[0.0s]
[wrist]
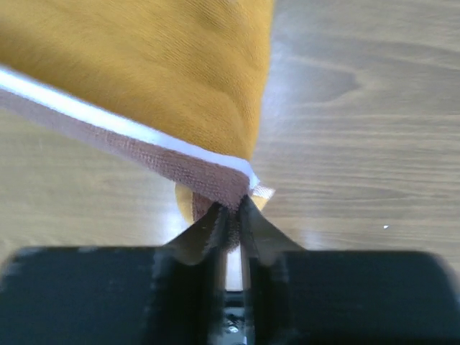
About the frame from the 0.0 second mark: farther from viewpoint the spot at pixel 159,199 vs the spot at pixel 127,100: the spot at pixel 159,199
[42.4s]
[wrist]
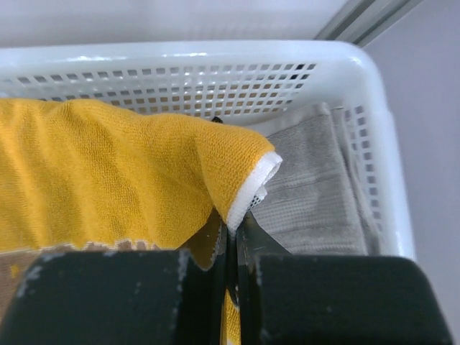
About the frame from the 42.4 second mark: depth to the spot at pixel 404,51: 22.6 centimeters
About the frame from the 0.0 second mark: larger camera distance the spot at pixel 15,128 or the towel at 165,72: the spot at pixel 15,128
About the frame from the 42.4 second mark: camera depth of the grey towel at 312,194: 26.8 centimeters
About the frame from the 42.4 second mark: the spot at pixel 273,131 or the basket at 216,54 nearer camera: the basket at 216,54
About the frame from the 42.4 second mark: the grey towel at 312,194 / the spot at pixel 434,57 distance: 14.3 centimeters
